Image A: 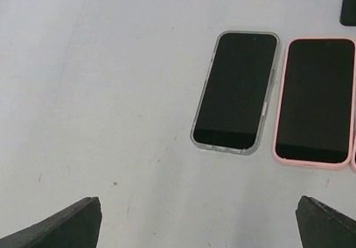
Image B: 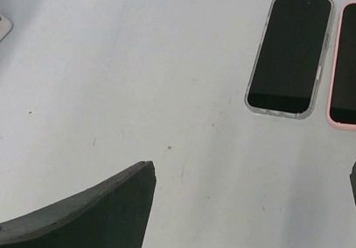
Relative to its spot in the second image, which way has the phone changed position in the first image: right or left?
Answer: Left.
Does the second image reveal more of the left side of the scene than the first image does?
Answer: Yes.
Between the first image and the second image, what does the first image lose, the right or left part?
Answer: Left.
